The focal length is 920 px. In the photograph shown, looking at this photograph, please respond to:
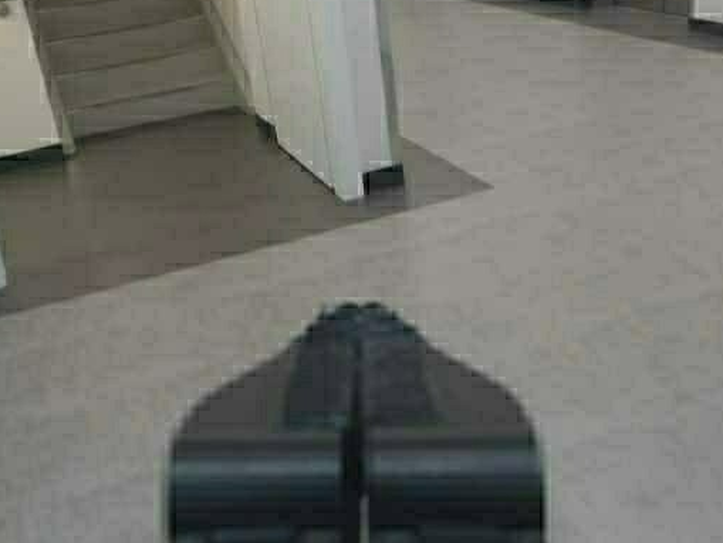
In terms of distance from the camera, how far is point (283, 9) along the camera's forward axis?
11.345 ft

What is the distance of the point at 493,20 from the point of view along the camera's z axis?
6037 mm

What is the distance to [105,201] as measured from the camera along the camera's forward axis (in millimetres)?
3641

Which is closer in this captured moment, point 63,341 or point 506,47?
point 63,341

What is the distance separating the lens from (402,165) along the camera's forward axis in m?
3.380

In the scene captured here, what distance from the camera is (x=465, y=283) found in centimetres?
262.5

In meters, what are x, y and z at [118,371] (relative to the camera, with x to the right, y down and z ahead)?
(-0.630, 0.261, 2.421)

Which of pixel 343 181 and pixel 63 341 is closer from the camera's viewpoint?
pixel 63 341

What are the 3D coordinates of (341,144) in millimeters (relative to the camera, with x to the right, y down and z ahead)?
(-70, -450, 3272)

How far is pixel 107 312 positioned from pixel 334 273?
679 mm

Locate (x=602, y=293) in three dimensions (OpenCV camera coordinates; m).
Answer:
(0.649, 0.059, 2.463)

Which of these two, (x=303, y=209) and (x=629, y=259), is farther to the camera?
(x=303, y=209)

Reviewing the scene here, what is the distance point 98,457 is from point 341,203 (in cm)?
147.4

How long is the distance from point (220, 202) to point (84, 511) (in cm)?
171.9

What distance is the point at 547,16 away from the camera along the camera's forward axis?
19.494 feet

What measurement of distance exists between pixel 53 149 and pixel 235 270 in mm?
1732

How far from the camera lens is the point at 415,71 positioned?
4.967 metres

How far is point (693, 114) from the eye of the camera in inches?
147.68

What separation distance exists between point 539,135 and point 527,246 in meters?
1.083

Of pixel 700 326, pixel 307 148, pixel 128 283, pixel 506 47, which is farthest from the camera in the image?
pixel 506 47

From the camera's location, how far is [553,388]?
2.091m

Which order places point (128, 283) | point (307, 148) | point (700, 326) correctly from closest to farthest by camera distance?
point (700, 326) < point (128, 283) < point (307, 148)

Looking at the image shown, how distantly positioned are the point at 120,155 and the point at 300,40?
1205 mm
